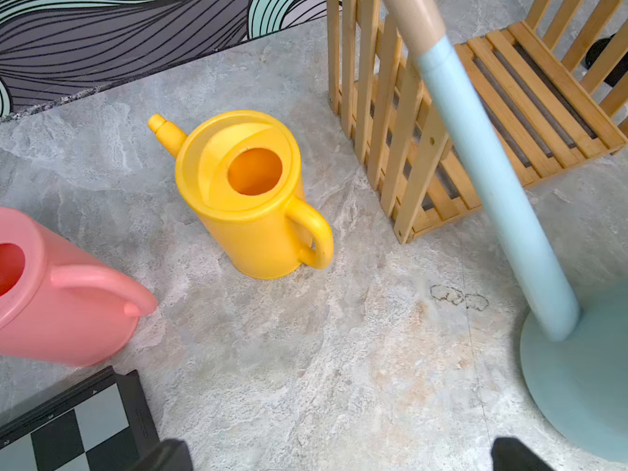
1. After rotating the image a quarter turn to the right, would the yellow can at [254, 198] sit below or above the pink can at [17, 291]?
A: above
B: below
B
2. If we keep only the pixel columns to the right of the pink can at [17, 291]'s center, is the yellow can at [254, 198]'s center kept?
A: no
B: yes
B
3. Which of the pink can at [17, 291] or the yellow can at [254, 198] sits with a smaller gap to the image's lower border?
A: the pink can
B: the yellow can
A
